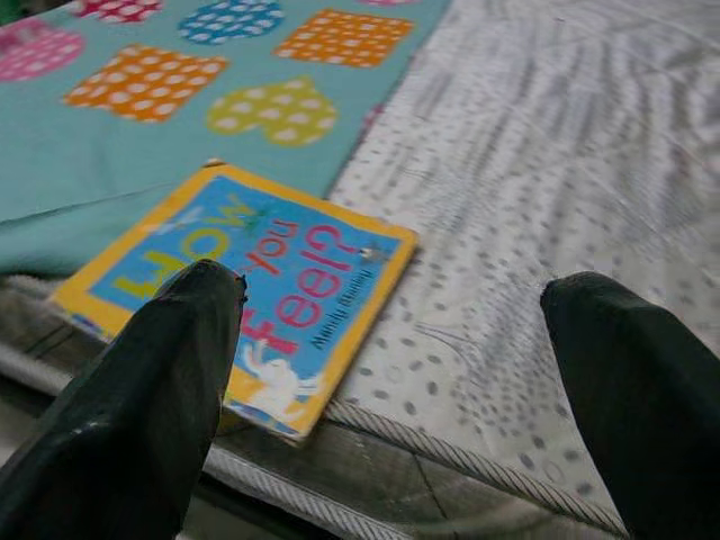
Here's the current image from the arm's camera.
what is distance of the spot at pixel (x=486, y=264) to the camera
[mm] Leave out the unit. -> 319
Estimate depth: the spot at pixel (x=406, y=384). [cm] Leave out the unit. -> 26.2
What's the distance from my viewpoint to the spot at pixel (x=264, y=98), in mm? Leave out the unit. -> 466
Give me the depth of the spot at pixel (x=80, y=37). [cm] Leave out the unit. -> 56.7
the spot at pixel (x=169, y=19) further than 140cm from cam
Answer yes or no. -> No
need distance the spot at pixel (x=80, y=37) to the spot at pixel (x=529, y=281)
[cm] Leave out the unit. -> 59.8
